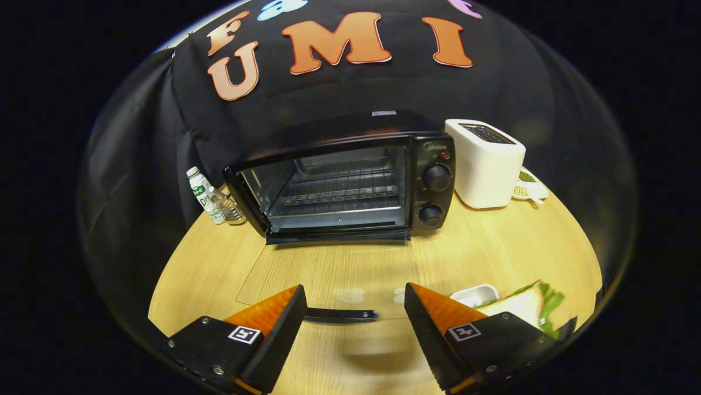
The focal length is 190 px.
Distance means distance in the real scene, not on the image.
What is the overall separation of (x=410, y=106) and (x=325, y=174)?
414 mm

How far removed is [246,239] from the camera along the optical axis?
36.8cm

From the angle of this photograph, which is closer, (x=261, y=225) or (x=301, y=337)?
(x=301, y=337)

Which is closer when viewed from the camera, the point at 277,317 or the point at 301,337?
the point at 277,317

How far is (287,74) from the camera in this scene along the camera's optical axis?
51.5 centimetres

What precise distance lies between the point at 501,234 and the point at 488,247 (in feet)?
0.176

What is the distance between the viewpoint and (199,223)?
0.458 metres

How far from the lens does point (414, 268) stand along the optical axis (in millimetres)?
259

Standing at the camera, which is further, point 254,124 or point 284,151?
point 254,124

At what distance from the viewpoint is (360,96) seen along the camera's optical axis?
566 millimetres

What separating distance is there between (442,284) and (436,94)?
25.57 inches

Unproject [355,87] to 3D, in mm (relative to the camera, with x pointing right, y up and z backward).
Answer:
(15, 423, -545)

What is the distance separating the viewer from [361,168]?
17.82 inches

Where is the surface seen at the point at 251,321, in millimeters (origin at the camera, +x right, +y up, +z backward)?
(-57, -78, -76)

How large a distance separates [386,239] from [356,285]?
4.14 inches

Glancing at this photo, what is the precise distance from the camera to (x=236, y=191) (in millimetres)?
260

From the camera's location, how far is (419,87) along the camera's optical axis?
52.0 cm
